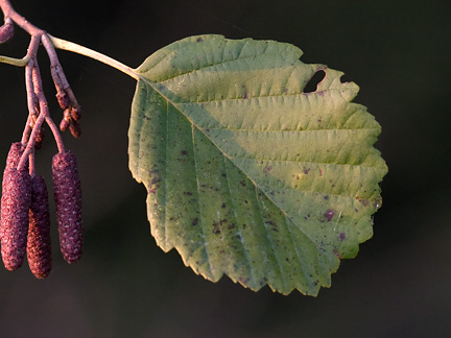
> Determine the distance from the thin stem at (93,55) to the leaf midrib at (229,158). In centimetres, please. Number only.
4.0
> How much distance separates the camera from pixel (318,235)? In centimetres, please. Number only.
20.4
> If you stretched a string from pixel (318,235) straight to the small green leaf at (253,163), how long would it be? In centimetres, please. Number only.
2.2
